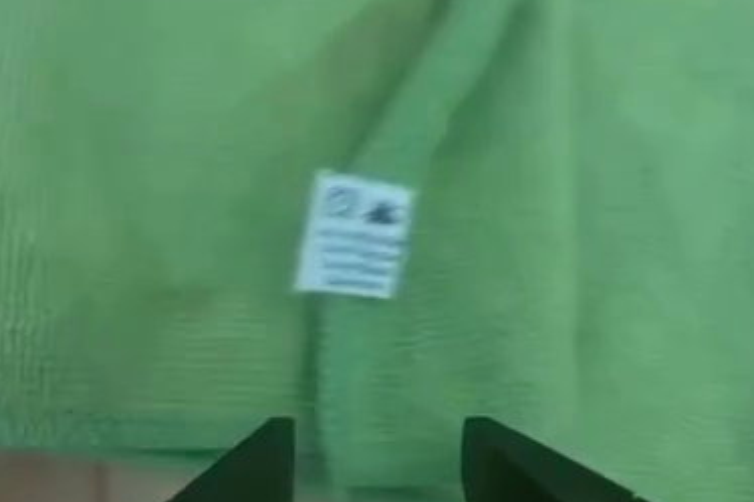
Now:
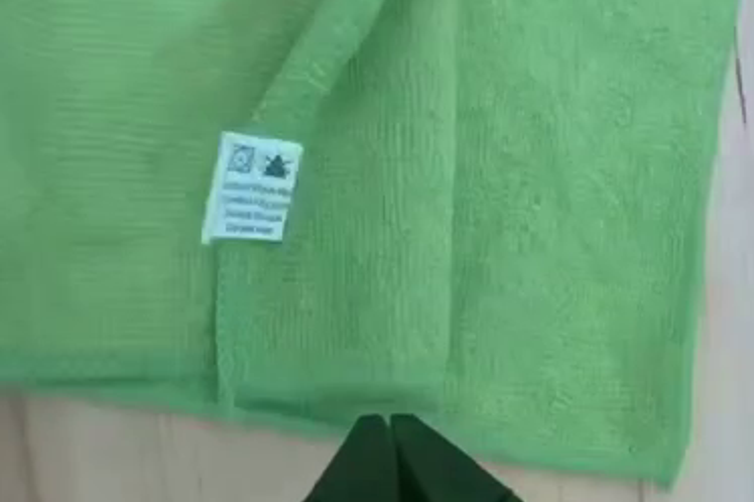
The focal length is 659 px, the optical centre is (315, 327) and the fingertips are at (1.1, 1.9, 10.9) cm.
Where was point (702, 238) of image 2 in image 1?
out of view
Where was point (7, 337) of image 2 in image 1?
[81, 397]
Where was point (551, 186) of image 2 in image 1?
[665, 244]
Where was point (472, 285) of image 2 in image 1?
[589, 348]
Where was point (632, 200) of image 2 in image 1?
[748, 258]
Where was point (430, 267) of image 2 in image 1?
[556, 330]
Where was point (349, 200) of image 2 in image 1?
[464, 258]
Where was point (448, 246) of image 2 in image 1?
[573, 307]
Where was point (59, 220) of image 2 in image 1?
[141, 268]
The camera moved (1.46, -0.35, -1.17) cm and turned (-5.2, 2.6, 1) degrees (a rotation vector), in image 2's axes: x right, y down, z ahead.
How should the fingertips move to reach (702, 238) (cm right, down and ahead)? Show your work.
Same point in image 1: out of view, so can't triangulate
Estimated depth ≈ 17.4 cm
Right of the camera = (x - centre x) · depth / focal length = (702 - 315) · 17.4 / 659 = 10.2 cm
Down from the camera = (y - centre y) · depth / focal length = (238 - 327) · 17.4 / 659 = -2.3 cm
From the fingertips = (right, down, depth) - fingertips = (10.2, -2.3, 17.4) - (1.1, 1.9, 10.9) = (9.1, -4.2, 6.5) cm
Between the fingers? no
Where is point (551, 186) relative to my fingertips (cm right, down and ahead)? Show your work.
Same point in image 1: (665, 244)
Lens distortion: small
With the camera's turn undone = (665, 244) rotated by (5.2, -2.6, -1) degrees = (631, 179)
Shift in x = 631 - 551 = 80 px
Pixels from centre = 631 - 315 = 316 px
Depth = (focal length · move right - pixels from centre · move ahead) / shift = (659 · 1.46 - 316 · (-1.17)) / 80 = (962.14 - (-369.72)) / 80 = 1331.86 / 80 = 16.6 cm
Right of the camera = (x - centre x) · depth / focal length = (551 - 315) · 16.6 / 659 = 5.9 cm
Down from the camera = (y - centre y) · depth / focal length = (186 - 327) · 16.6 / 659 = -3.6 cm
From the fingertips = (right, down, depth) - fingertips = (5.9, -3.6, 16.6) - (1.1, 1.9, 10.9) = (4.8, -5.5, 5.7) cm
Between the fingers? no
